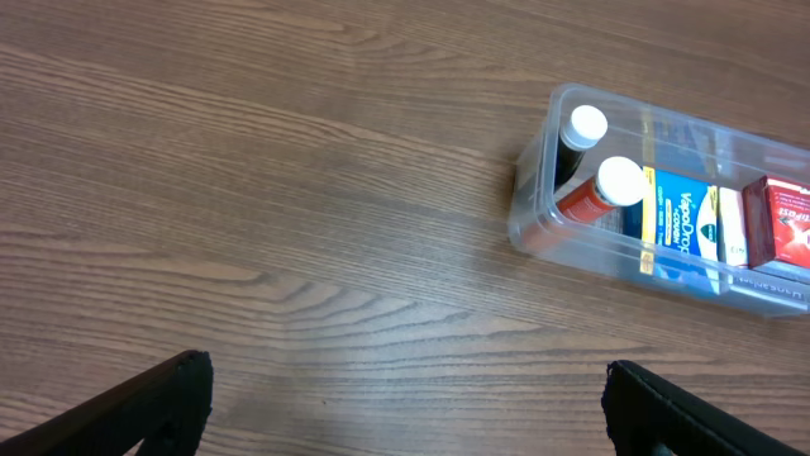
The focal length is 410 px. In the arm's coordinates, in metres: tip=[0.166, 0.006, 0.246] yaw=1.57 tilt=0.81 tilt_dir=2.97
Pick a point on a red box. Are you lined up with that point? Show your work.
Red box: at (775, 196)
Spot straight below the gripper: (349, 373)
Offset right in the picture ≈ 0.376 m
Offset up in the picture ≈ 0.154 m
Picture right, in the arm's axes = (cos(yaw), sin(yaw)) = (cos(1.57), sin(1.57)) = (0.001, 1.000)
Picture up, in the arm's axes = (-sin(yaw), cos(yaw)) = (-1.000, 0.001)
Move = offset right × picture right + offset up × picture up = 0.376 × (0.001, 1.000) + 0.154 × (-1.000, 0.001) = (-0.154, 0.376) m
Target = tip + move = (0.166, 0.006) + (-0.154, 0.376) = (0.012, 0.382) m
Length of the move = √((-0.154)² + 0.376²) = 0.406 m
Lined up (within 0.02 m)? 0.406 ≥ 0.02, so no
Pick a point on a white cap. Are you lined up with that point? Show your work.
White cap: at (584, 131)
Spot straight below the gripper: (349, 373)
Offset right in the picture ≈ 0.160 m
Offset up in the picture ≈ 0.172 m
Picture right, in the arm's axes = (cos(yaw), sin(yaw)) = (cos(1.57), sin(1.57)) = (0.001, 1.000)
Picture up, in the arm's axes = (-sin(yaw), cos(yaw)) = (-1.000, 0.001)
Move = offset right × picture right + offset up × picture up = 0.160 × (0.001, 1.000) + 0.172 × (-1.000, 0.001) = (-0.172, 0.160) m
Target = tip + move = (0.166, 0.006) + (-0.172, 0.160) = (-0.006, 0.166) m
Length of the move = √((-0.172)² + 0.160²) = 0.235 m
Lined up (within 0.02 m)? 0.235 ≥ 0.02, so no
